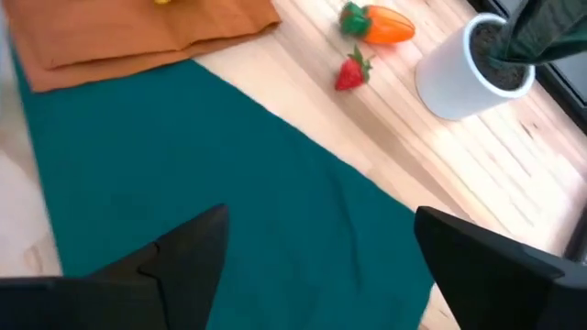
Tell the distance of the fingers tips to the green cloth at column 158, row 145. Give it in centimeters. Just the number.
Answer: 20.3
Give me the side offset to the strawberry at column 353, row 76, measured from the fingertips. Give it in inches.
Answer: 2.1 right
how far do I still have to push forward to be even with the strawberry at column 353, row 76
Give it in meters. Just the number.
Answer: 0.230
